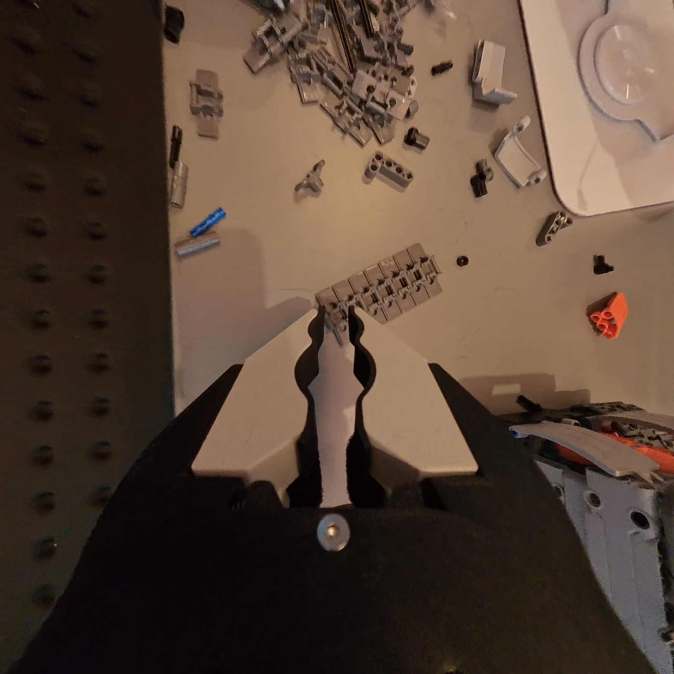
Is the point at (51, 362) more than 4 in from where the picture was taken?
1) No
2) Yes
2
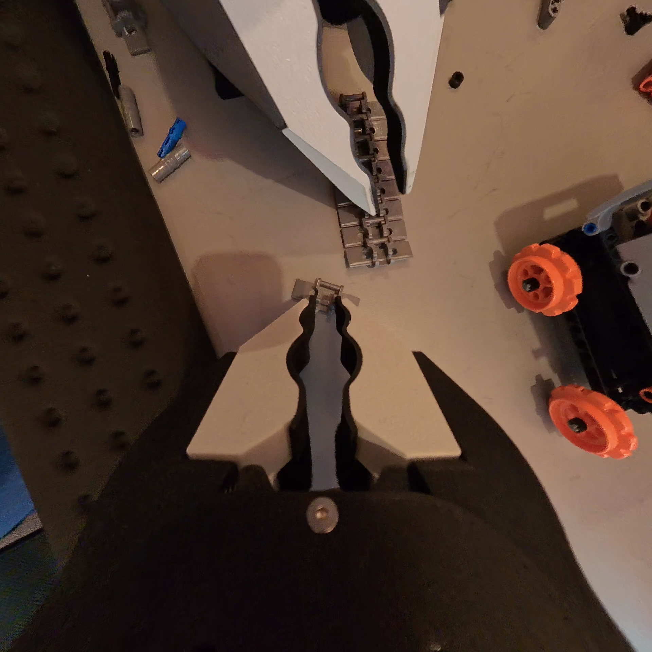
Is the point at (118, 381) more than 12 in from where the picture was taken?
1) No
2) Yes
1
